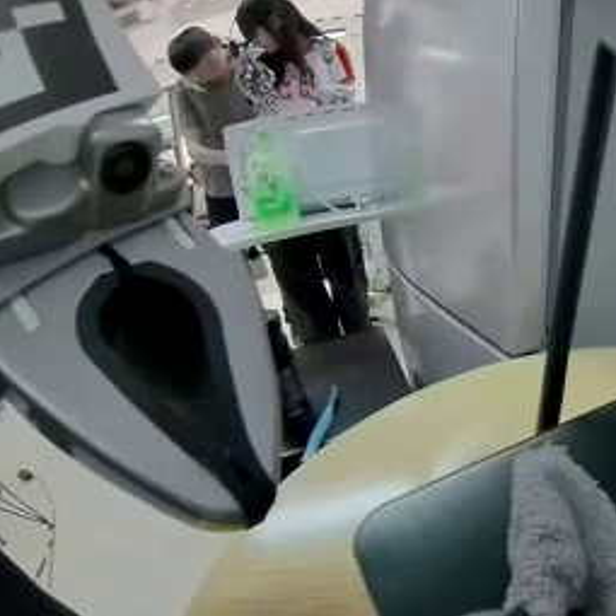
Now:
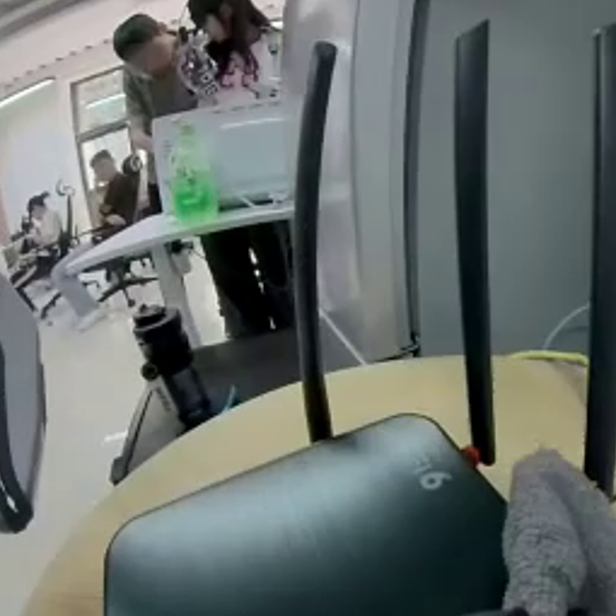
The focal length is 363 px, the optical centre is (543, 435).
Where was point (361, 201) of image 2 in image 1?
[519, 195]
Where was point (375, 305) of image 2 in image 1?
[520, 299]
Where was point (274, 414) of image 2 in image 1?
[450, 402]
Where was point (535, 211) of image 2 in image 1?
out of view
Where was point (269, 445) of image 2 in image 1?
[458, 432]
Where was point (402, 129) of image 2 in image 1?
[554, 128]
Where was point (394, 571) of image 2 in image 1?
out of view
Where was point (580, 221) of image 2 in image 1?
out of view
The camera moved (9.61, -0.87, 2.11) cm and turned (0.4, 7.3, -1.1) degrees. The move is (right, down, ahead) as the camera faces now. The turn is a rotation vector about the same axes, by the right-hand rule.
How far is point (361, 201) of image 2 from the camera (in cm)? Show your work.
Same point in image 1: (519, 195)
Lens distortion: too large to triangulate
Depth ≈ 24.8 cm
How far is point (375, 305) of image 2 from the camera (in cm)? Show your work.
Same point in image 1: (520, 299)
Lens distortion: too large to triangulate
Depth ≈ 31.2 cm
